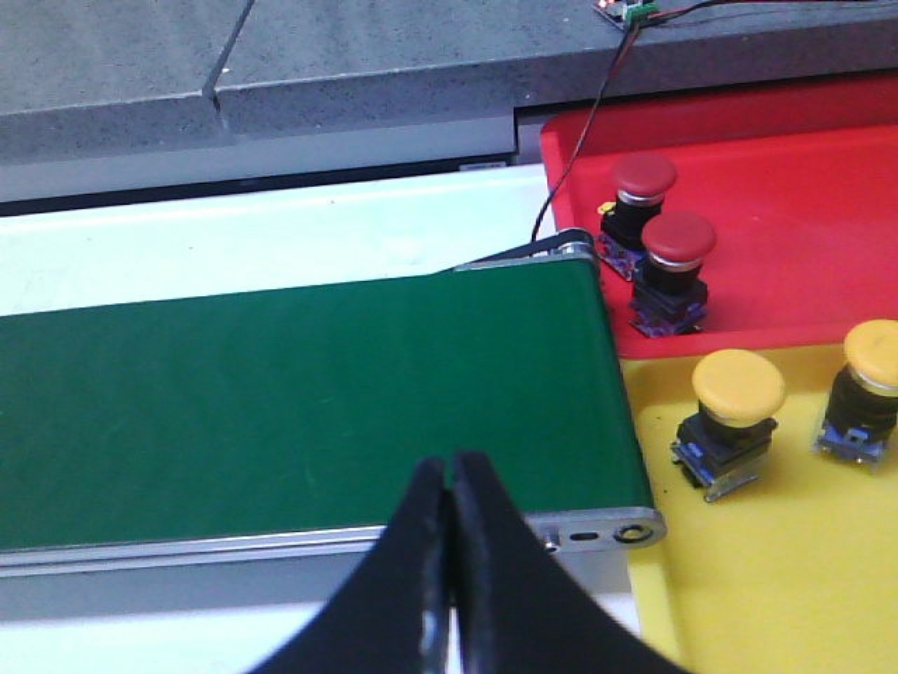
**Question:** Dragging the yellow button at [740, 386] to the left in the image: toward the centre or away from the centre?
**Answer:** toward the centre

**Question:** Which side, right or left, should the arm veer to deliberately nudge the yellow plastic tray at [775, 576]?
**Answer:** right

